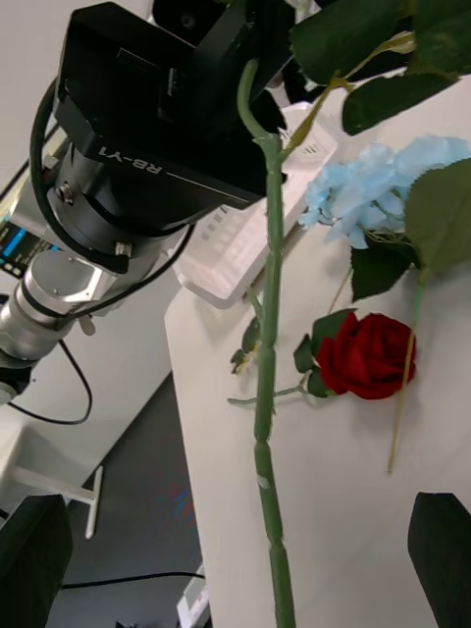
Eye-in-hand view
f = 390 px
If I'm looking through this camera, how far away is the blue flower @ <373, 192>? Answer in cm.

33.6 cm

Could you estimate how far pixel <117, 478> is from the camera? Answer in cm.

278.2 cm

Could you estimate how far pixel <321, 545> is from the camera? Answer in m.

0.331 m

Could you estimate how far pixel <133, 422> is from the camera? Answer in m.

3.096 m

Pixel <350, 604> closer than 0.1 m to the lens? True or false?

false

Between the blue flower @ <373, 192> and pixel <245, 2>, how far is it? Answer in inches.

9.2 in

